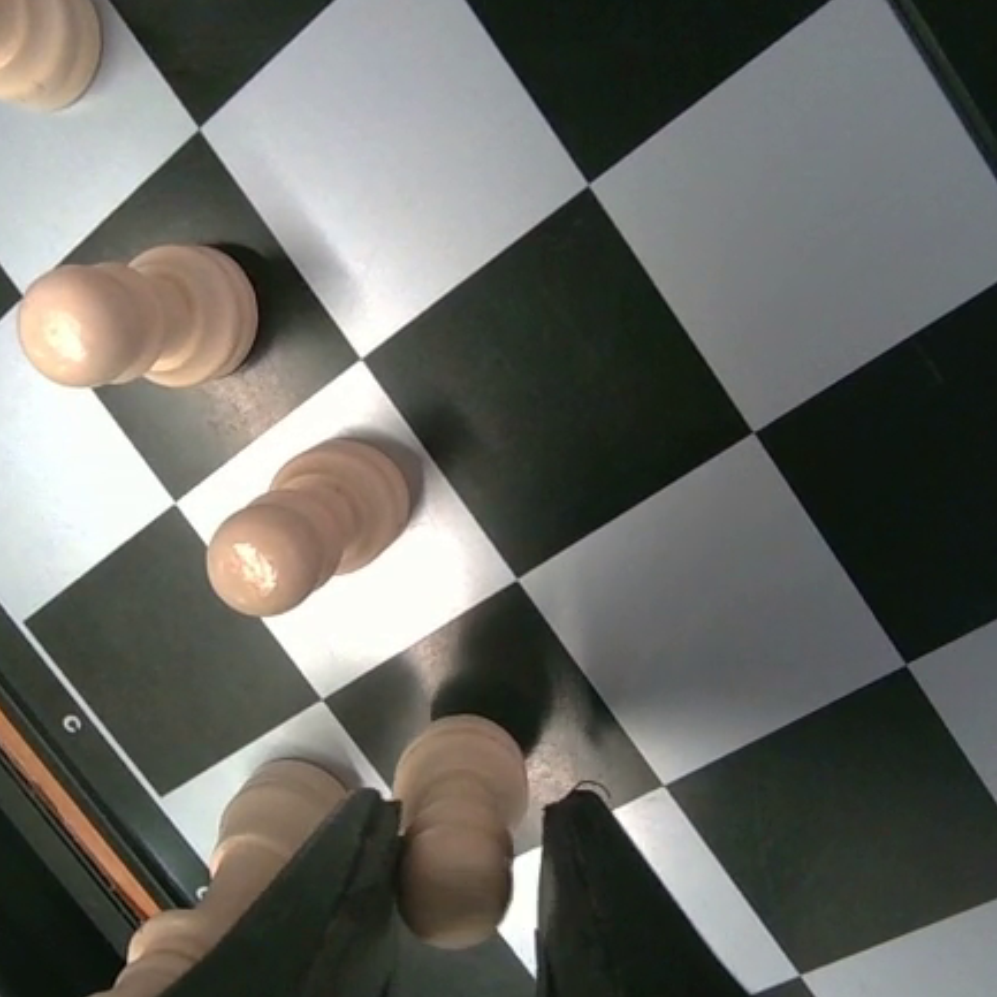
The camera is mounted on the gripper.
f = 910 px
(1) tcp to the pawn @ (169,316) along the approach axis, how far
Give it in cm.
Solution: roughly 2 centimetres
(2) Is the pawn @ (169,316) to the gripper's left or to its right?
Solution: left
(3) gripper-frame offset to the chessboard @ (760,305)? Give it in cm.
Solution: 3 centimetres right / 5 centimetres up / 2 centimetres forward
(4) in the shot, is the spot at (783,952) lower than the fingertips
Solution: yes
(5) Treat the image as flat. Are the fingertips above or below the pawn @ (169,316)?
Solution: below
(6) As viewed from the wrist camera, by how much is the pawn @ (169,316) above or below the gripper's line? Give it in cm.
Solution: 5 centimetres up
